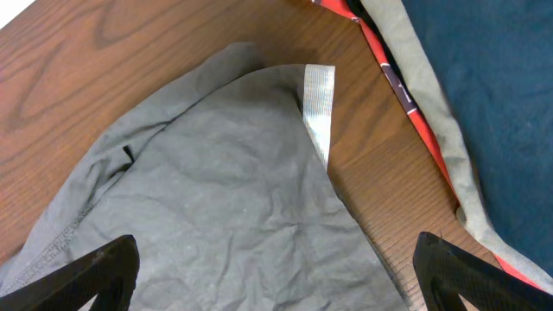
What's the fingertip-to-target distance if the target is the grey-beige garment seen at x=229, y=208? 6.8 inches from the fingertips.
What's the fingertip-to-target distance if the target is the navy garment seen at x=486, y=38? 8.2 inches from the fingertips.
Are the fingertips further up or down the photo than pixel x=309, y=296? In the photo, the fingertips appear further up.
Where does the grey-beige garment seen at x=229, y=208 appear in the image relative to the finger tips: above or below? In the image, the grey-beige garment seen at x=229, y=208 is above the finger tips.
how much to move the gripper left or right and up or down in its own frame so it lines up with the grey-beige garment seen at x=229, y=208 Move the gripper 1.7 inches to the left and 3.3 inches down.
